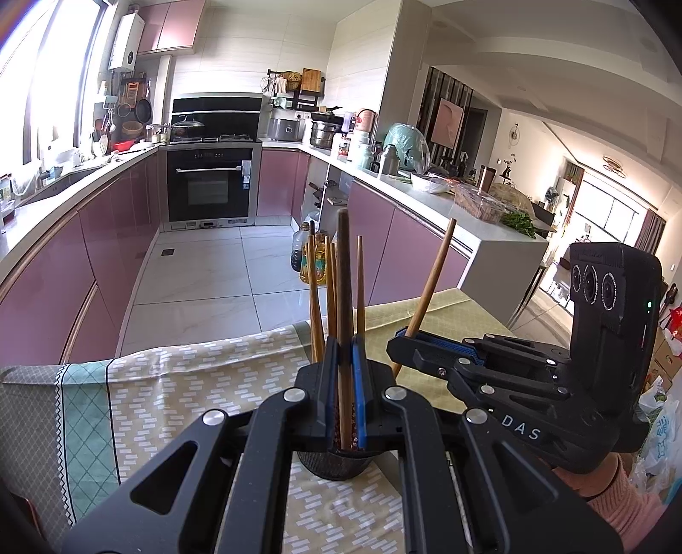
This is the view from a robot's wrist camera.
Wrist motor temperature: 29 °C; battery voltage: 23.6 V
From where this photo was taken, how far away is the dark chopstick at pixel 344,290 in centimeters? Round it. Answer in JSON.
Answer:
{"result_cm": 12}
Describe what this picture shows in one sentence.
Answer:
A black gripper reaches around chopsticks standing in a dark holder on a cloth-covered table, with a second black gripper device at the right and a kitchen with purple cabinets behind.
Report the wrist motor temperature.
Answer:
29 °C
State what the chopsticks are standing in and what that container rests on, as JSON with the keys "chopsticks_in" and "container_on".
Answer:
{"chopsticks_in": "dark holder", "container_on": "patterned tablecloth"}
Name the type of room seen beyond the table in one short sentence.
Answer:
It is a kitchen.
